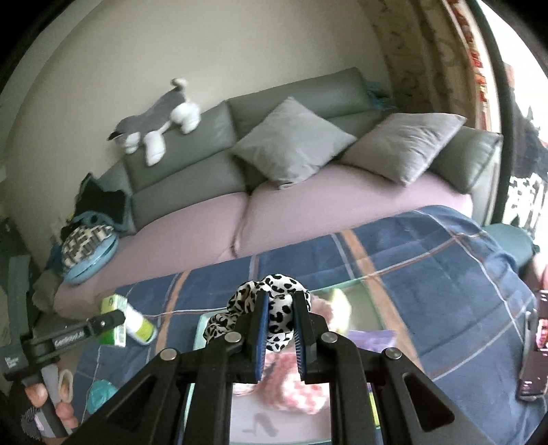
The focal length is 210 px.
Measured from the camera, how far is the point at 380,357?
2.59 inches

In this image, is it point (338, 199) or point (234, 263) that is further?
point (338, 199)

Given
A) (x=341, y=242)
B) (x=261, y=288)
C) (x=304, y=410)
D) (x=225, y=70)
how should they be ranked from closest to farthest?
(x=261, y=288), (x=304, y=410), (x=341, y=242), (x=225, y=70)

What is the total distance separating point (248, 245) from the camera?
582 mm

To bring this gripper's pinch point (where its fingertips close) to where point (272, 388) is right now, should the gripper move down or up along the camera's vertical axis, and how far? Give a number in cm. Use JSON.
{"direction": "down", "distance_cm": 14.7}

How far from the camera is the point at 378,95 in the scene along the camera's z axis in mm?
916

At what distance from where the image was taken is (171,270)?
583mm

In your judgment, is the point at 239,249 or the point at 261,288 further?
the point at 239,249

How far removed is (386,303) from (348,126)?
2.928 ft

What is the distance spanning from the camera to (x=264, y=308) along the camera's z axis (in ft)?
0.34

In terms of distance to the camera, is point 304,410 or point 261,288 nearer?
point 261,288

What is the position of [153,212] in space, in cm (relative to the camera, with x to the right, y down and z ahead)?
(-70.4, -17.0, 104.7)

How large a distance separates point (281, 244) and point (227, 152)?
704 millimetres

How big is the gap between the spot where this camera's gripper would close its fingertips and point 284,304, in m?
0.01

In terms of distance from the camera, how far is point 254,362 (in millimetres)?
67

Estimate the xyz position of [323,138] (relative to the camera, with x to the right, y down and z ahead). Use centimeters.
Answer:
(18.1, -40.9, 74.8)

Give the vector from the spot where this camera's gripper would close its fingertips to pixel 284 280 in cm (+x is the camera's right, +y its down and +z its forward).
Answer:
(0.4, -1.2, 0.7)

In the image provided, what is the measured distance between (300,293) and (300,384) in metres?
0.17

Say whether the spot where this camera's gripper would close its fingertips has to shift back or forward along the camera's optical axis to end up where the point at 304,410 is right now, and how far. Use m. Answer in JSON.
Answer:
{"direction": "forward", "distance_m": 0.057}

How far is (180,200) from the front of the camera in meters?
1.01

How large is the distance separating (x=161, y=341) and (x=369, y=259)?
45.6 centimetres

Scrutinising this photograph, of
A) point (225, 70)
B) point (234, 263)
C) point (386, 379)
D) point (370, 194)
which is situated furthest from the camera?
point (225, 70)

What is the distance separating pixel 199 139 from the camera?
97.1 cm

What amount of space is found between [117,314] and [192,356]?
190 mm

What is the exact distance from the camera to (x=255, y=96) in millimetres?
928

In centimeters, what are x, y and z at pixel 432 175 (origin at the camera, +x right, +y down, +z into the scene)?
(52.4, -22.4, 54.3)

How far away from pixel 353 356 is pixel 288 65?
139.7cm
